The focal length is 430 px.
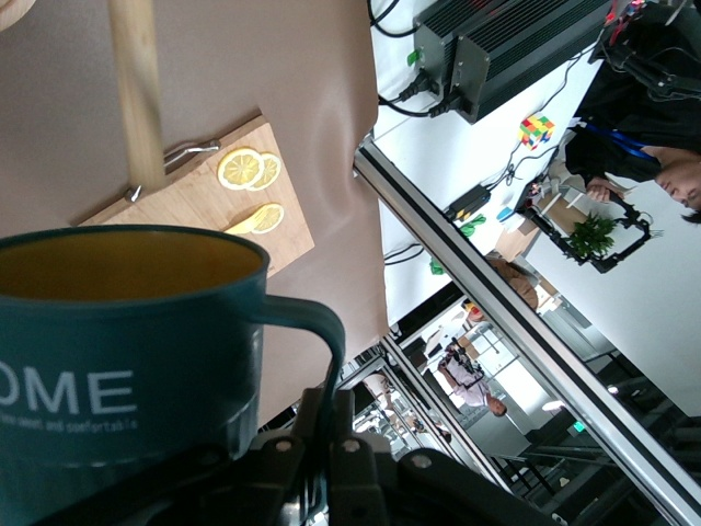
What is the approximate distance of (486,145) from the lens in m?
0.989

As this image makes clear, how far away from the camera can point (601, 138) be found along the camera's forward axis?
1650 millimetres

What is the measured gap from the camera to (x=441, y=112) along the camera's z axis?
0.580 metres

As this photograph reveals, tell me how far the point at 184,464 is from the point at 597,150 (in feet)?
6.337

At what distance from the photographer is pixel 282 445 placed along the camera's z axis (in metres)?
0.118

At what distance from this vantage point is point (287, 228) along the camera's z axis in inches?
26.73

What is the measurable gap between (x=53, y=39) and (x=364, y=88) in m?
0.340

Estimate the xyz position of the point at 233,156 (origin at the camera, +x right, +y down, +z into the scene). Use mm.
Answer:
(-138, -128, 486)

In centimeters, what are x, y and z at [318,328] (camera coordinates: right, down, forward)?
(-0.9, 1.6, 11.3)

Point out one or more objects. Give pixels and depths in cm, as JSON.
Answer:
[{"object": "cup", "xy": [121, 351], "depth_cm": 8.8}, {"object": "board", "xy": [181, 204], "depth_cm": 49.8}]

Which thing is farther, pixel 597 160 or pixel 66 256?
pixel 597 160

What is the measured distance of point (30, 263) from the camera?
132 mm

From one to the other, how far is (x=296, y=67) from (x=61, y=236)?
0.393 m

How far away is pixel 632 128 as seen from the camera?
1.495 m

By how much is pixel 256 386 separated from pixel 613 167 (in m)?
1.928

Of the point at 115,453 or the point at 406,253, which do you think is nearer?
the point at 115,453

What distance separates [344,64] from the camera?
502 millimetres

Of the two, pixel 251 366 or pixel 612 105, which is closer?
pixel 251 366
